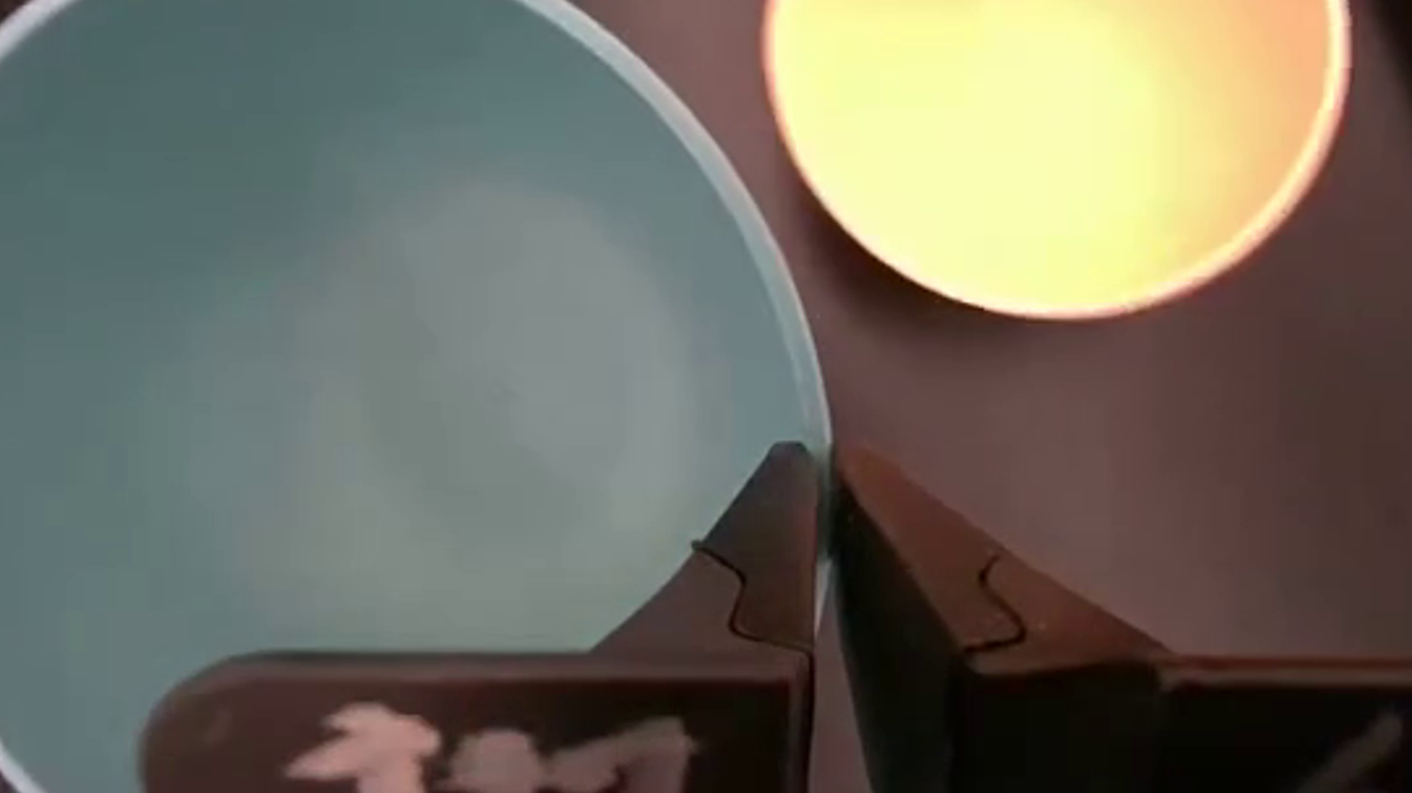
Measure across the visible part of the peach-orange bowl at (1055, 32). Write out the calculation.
True span ~ 15.4 cm
Opposite edges: (771, 88), (1345, 88)
Apparent span = 1345 - 771 = 574 px
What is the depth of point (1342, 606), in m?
0.28
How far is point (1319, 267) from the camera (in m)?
0.29
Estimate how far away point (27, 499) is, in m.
0.14
